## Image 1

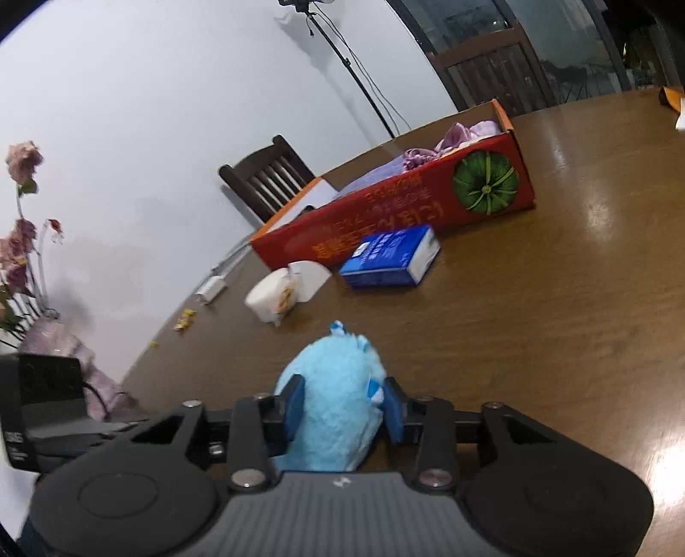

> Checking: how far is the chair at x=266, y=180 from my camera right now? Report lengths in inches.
39.9
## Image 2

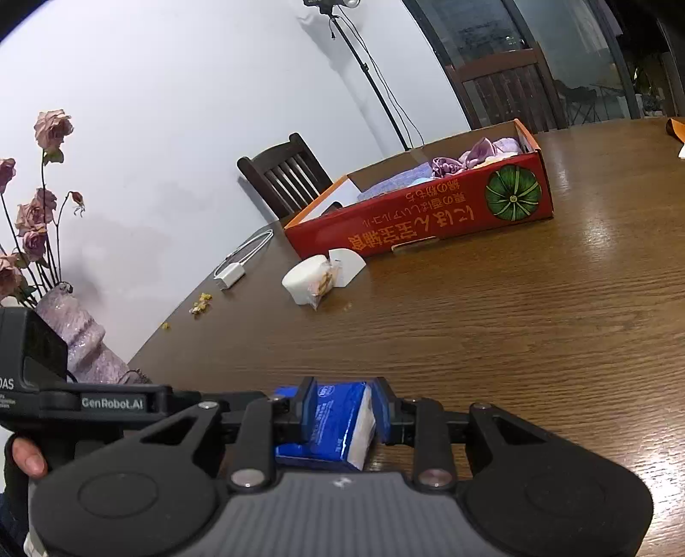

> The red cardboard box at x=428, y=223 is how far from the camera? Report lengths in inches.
12.6
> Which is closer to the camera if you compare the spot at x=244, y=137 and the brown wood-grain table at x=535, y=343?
brown wood-grain table at x=535, y=343
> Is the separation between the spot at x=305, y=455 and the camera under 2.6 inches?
No
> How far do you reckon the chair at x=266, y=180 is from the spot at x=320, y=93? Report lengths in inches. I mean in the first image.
36.3
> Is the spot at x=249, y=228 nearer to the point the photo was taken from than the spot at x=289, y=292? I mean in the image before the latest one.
No
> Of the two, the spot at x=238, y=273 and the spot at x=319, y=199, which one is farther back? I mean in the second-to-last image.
spot at x=238, y=273
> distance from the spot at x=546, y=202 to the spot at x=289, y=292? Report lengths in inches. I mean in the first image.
10.2
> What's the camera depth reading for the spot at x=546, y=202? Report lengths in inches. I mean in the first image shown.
8.7
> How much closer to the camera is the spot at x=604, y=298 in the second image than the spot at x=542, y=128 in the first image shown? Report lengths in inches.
7.4
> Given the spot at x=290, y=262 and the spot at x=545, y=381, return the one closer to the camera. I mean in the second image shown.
spot at x=545, y=381
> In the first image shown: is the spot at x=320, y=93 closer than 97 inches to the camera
Yes
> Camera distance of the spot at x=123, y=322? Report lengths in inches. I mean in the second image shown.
24.2
